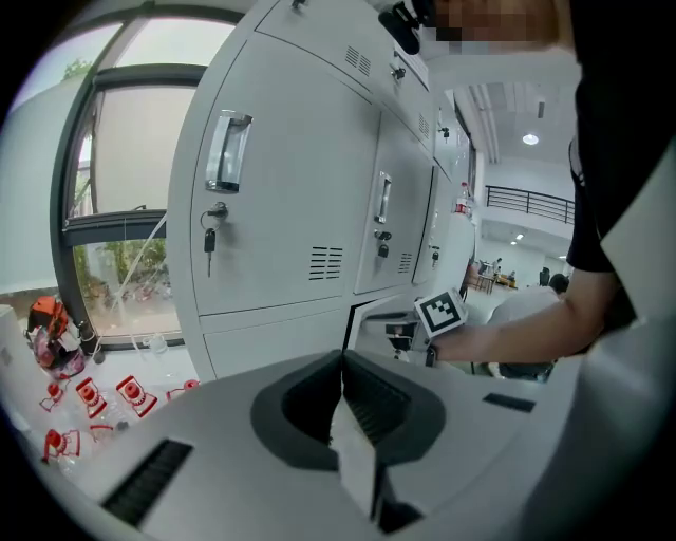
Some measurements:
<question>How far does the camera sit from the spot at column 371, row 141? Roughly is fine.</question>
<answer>274 mm</answer>
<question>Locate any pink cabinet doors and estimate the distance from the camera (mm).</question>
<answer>I'd need a view that shows the pink cabinet doors, and this one doesn't.</answer>
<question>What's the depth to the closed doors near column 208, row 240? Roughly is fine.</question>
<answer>145 mm</answer>
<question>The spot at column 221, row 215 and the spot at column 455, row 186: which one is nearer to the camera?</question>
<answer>the spot at column 221, row 215</answer>
